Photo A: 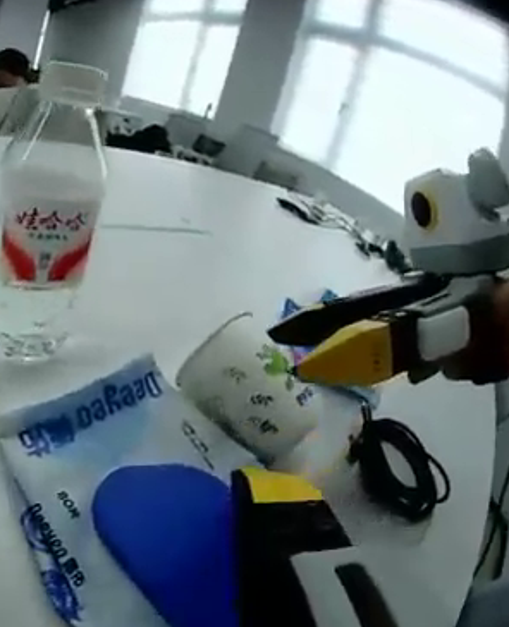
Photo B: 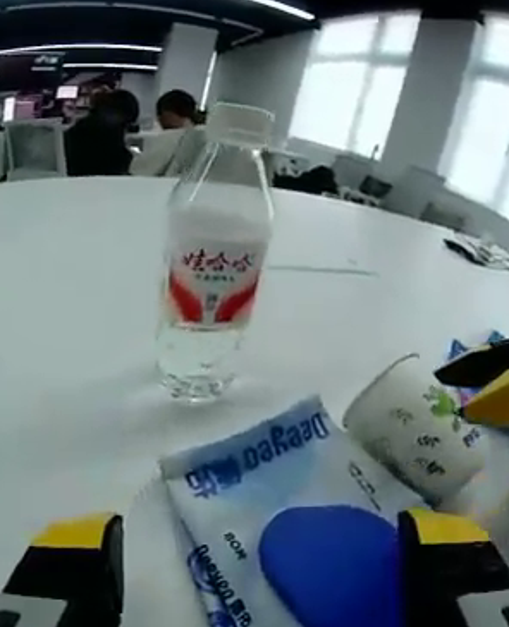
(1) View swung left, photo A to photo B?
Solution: yes
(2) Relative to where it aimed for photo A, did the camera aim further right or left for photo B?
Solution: left
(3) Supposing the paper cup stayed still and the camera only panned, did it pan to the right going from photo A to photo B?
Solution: no
